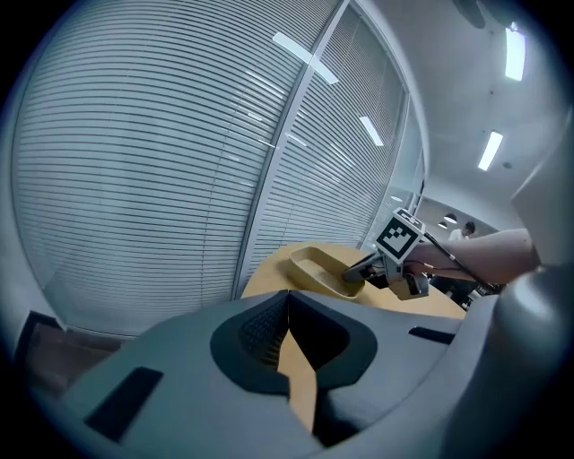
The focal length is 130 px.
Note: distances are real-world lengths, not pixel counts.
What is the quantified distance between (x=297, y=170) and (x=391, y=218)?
45.8 centimetres

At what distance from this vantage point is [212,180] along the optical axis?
402 millimetres

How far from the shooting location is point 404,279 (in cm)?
19.9

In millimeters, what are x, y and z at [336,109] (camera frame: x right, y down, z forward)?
(247, -605, 531)

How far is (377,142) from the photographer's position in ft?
2.664

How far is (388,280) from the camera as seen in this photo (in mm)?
214

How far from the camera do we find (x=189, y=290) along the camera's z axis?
506mm

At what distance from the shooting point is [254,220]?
1.740 feet

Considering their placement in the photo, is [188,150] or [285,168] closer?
[188,150]

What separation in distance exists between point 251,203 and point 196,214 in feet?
0.680

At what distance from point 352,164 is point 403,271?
30.08 inches

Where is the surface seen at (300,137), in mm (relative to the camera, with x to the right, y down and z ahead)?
(55, -389, 508)

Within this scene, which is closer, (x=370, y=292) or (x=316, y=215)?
(x=370, y=292)

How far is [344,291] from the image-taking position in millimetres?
284

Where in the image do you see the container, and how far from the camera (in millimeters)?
(318, 266), 332 millimeters

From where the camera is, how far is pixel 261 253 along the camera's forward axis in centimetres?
64.5

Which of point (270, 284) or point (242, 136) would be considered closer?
point (270, 284)

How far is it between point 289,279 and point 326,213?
1.943ft
